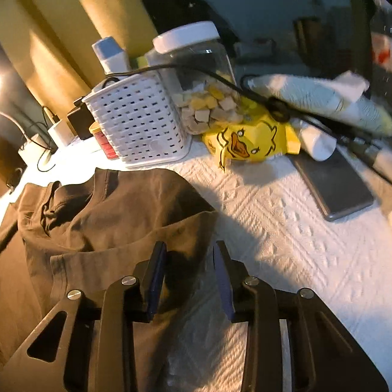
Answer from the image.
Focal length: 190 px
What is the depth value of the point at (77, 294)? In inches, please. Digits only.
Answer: 2.4
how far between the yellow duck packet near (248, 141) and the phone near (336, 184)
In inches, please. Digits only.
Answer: 3.7
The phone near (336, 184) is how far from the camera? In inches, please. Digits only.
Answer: 5.3
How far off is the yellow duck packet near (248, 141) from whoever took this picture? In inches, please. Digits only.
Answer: 6.4
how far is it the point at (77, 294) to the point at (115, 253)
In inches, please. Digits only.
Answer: 3.5
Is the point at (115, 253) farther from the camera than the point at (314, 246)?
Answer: Yes
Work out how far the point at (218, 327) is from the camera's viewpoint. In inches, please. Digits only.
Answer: 4.0
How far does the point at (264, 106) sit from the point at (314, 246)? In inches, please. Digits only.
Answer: 5.2
